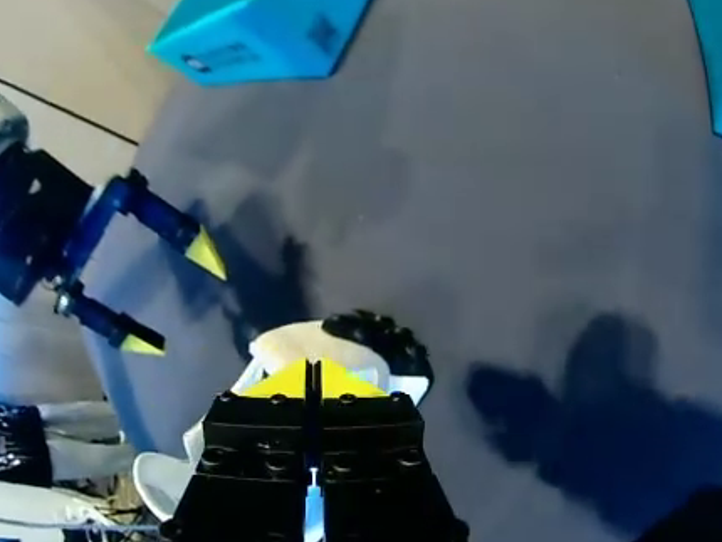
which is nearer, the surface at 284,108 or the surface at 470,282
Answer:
the surface at 470,282
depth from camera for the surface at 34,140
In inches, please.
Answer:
around 35.2 in
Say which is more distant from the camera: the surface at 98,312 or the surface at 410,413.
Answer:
the surface at 98,312
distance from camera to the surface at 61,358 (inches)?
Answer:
around 56.0 in
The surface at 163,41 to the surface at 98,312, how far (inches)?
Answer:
around 17.8 in
